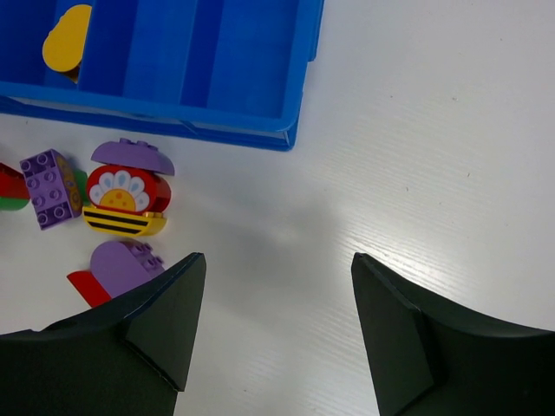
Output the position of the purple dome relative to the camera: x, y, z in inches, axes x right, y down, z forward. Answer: (-5.4, 1.7, 11.2)
